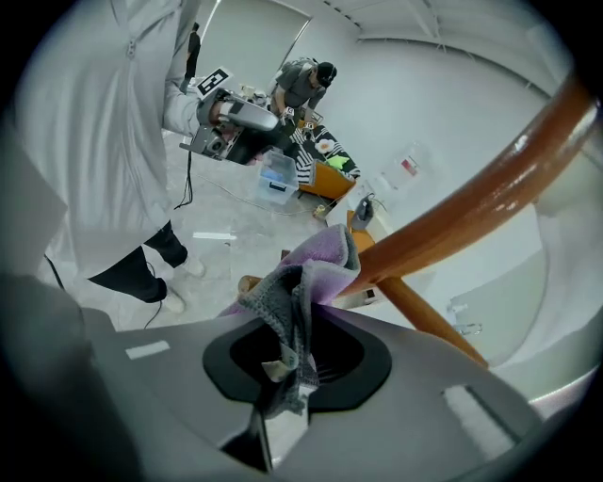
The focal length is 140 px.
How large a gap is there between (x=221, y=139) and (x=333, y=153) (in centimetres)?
216.3

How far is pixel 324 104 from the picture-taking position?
7.632ft

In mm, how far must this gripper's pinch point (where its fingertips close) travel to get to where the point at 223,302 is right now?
971

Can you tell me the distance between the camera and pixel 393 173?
1.115 m

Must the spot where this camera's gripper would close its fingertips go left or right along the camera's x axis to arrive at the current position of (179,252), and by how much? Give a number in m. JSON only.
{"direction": "left", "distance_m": 0.673}

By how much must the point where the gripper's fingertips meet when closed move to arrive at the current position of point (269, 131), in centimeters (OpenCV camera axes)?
(-3.6, -19.5, 5.9)

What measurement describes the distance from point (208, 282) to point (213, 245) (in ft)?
0.971

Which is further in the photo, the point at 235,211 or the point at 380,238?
the point at 235,211

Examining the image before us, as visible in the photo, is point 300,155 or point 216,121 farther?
point 300,155

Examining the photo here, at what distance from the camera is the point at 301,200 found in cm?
177.8

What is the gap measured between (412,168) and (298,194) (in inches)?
50.94

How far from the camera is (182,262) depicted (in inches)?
27.71

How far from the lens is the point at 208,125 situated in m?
0.168

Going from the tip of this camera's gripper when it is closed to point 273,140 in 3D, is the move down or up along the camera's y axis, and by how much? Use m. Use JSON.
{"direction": "up", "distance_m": 0.222}

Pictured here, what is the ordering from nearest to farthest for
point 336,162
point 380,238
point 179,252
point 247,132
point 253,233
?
point 247,132, point 179,252, point 380,238, point 253,233, point 336,162

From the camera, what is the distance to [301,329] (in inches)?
3.34

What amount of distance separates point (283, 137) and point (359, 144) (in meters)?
1.962

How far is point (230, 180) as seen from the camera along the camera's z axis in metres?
1.389

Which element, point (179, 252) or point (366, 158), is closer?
point (179, 252)

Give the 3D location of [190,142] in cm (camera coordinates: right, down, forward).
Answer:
(-19.4, -16.3, 18.3)

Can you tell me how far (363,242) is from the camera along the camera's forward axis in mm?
942

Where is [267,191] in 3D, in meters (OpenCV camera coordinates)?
(-0.355, -0.455, 1.395)

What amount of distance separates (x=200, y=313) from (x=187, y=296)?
0.454 feet

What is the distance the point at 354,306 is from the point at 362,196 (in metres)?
1.133

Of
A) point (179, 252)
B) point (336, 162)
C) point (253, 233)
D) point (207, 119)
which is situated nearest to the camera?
point (207, 119)

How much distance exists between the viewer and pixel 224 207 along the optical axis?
1205 mm

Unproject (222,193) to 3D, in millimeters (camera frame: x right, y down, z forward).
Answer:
(-776, -418, 1262)
